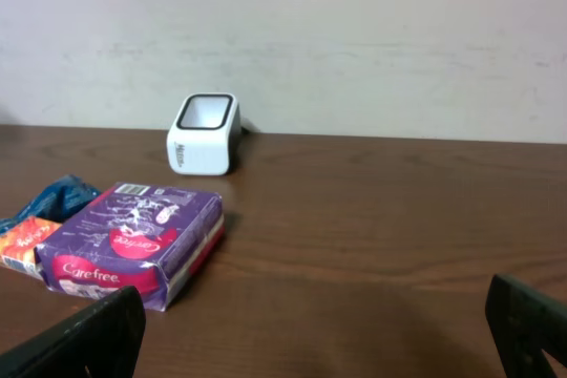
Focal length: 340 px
**Question:** In a per-half count of items, which half's total, left or right, does the small orange packet near 8,251 add to?
**Answer:** left

**Question:** If the gripper shifted slightly left, as seen from its camera, would its distance to the barcode near 134,189 become smaller or larger?
**Answer:** smaller

**Question:** Which way, left or right in the image, would the small orange packet near 8,251 be shoved if the purple pack near 137,242 were pushed straight into it?
**Answer:** left

**Question:** Does dragging the barcode near 134,189 rightward take it away from the middle of the image?
**Answer:** no

